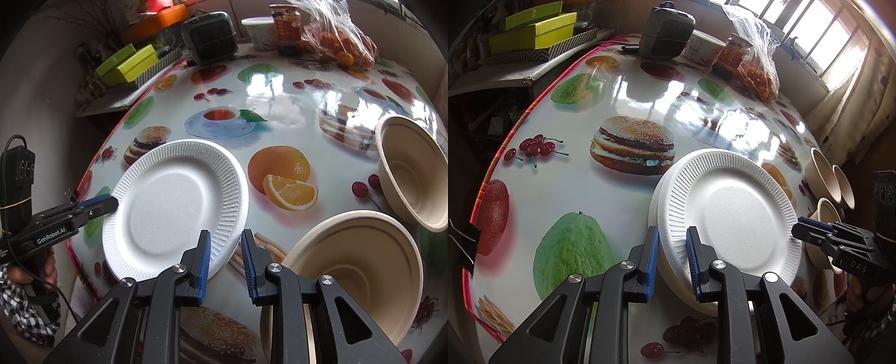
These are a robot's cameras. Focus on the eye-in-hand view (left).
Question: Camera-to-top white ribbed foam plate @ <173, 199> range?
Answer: ~17.5cm.

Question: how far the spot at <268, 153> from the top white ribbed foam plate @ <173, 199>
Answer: ~11.2cm.

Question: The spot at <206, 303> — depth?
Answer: ~13.1cm.

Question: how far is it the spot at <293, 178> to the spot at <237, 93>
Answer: ~17.8cm.

